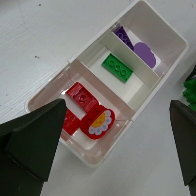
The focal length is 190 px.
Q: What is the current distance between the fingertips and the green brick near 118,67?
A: 26.6 cm
